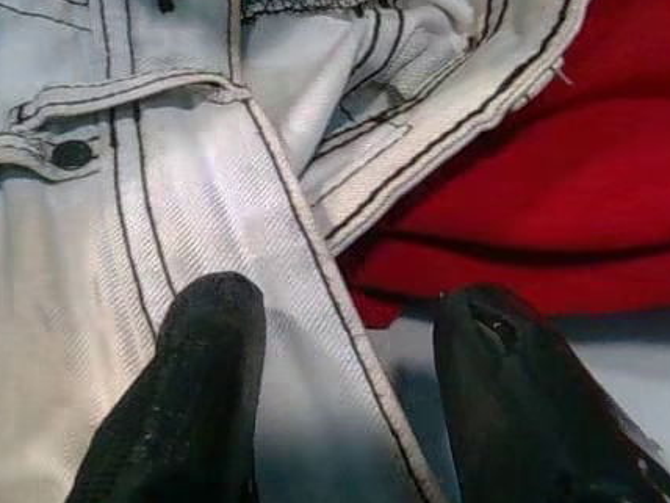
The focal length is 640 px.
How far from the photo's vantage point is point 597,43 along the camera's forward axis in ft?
0.41

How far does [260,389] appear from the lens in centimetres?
10.1

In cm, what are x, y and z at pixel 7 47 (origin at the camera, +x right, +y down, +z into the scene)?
(-7.0, -4.3, 13.0)

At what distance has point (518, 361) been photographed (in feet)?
0.25

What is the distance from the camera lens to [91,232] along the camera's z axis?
119 millimetres

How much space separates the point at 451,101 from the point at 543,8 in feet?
0.08

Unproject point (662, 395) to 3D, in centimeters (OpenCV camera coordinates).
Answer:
(6.4, 2.8, 12.9)

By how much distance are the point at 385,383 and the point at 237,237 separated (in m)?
0.04

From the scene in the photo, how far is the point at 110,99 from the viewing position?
0.13 meters

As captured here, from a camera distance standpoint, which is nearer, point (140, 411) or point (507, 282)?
point (140, 411)

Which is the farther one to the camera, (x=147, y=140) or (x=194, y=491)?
(x=147, y=140)

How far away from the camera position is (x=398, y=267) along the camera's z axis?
0.419 ft

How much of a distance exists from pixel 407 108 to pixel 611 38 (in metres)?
0.04

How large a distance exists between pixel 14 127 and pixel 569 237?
110mm

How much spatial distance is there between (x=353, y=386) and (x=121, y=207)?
0.183ft

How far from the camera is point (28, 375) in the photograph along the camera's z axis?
110 mm

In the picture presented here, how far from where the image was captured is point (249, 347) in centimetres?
8.5

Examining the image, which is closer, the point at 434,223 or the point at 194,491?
the point at 194,491

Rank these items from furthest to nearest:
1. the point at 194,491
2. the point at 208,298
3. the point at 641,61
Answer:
the point at 641,61 → the point at 208,298 → the point at 194,491

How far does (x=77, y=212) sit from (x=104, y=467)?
2.84 inches

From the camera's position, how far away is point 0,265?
12.0cm

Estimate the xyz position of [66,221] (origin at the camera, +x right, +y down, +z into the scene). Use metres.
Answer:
(-0.053, -0.006, 0.121)

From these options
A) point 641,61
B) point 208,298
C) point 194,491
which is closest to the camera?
point 194,491
